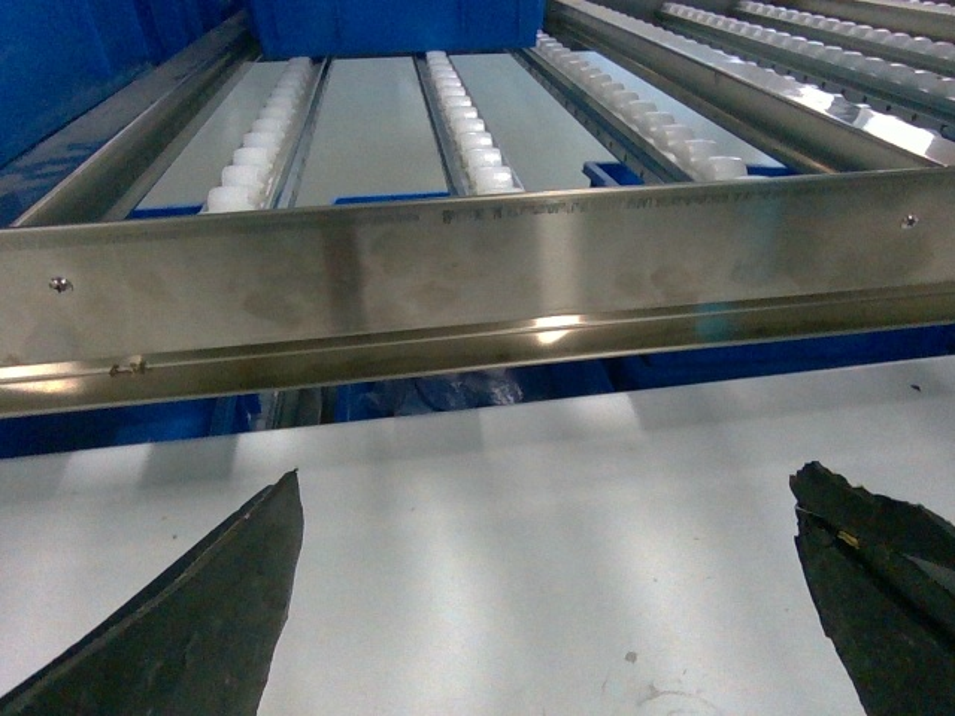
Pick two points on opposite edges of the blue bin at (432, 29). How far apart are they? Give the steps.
True size ≈ 32.3 cm
Opposite edges: (254, 29), (539, 29)
Apparent size = 539 − 254 = 285 px
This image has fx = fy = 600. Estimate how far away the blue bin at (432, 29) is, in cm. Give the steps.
Distance from the camera = focal length × true size / apparent size = 600 × 32.3 / 285 = 68.0 cm
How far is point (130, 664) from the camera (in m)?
0.066
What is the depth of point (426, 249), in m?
0.271
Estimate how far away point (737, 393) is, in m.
0.425
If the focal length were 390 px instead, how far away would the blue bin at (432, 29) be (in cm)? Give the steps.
Distance from the camera = focal length × true size / apparent size = 390 × 32.3 / 285 = 44.2 cm
